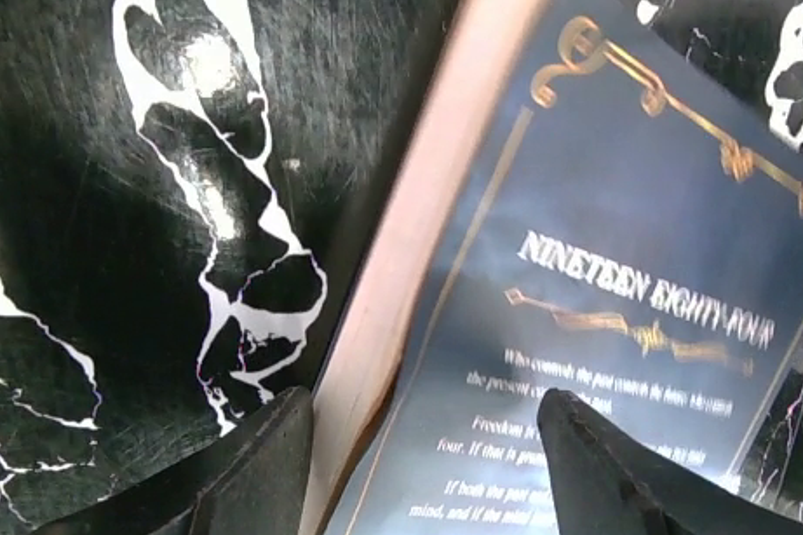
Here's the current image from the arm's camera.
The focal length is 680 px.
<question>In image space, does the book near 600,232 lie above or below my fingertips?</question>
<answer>above</answer>
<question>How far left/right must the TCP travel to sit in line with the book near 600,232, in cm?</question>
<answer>right by 3.6 cm</answer>
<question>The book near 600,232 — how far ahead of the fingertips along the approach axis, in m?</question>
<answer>about 0.026 m</answer>
